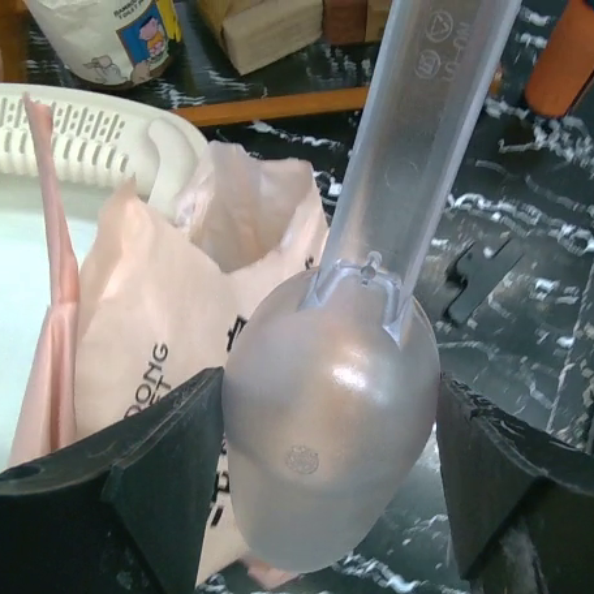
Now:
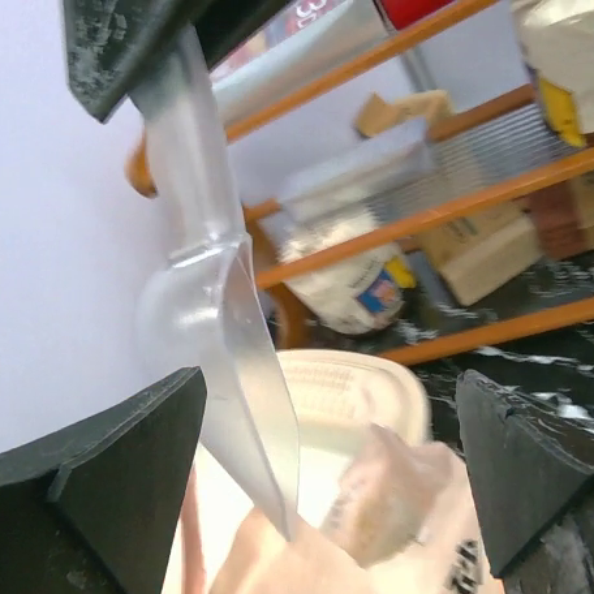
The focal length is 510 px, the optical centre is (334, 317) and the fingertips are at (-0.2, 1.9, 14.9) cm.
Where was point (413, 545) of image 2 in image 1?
[272, 253]
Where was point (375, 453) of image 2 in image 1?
[204, 180]
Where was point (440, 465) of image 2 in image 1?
[290, 184]
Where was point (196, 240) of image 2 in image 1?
out of view
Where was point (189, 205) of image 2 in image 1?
out of view
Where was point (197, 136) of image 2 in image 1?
out of view
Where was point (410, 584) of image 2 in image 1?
[269, 288]
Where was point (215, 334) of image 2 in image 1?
out of view
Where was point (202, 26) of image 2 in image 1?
out of view
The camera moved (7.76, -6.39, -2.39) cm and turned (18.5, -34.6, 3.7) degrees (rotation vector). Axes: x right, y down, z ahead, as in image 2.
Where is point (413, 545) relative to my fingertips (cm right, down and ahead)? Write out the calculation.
Match in image 1: (272, 253)
Lens distortion: small
Without the rotation = (272, 253) rotated by (-18.5, 34.6, -3.7) degrees = (607, 421)
Shift in x = 607 - 413 = 194 px
Pixels from centre = 607 - 334 = 273 px
Depth = (focal length * move right - pixels from centre * move ahead) / shift = (510 * 7.76 - 273 * (-2.39)) / 194 = (3957.6 - (-652.47)) / 194 = 4610.07 / 194 = 23.8 cm
Right of the camera = (x - centre x) * depth / focal length = (413 - 334) * 23.8 / 510 = 3.7 cm
Down from the camera = (y - centre y) * depth / focal length = (545 - 317) * 23.8 / 510 = 10.6 cm
From the fingertips = (right, down, depth) - fingertips = (3.7, 10.6, 23.8) - (-0.2, 1.9, 14.9) = (3.9, 8.7, 8.9) cm
Between the fingers? no
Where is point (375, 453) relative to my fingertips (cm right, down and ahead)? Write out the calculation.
Match in image 1: (204, 180)
Lens distortion: small
Without the rotation = (204, 180) rotated by (-18.5, 34.6, -3.7) degrees = (521, 350)
Shift in x = 521 - 375 = 146 px
Pixels from centre = 521 - 334 = 187 px
Depth = (focal length * move right - pixels from centre * move ahead) / shift = (510 * 7.76 - 187 * (-2.39)) / 146 = (3957.6 - (-446.93)) / 146 = 4404.53 / 146 = 30.2 cm
Right of the camera = (x - centre x) * depth / focal length = (375 - 334) * 30.2 / 510 = 2.4 cm
Down from the camera = (y - centre y) * depth / focal length = (453 - 317) * 30.2 / 510 = 8.1 cm
From the fingertips = (right, down, depth) - fingertips = (2.4, 8.1, 30.2) - (-0.2, 1.9, 14.9) = (2.6, 6.2, 15.3) cm
Between the fingers? no
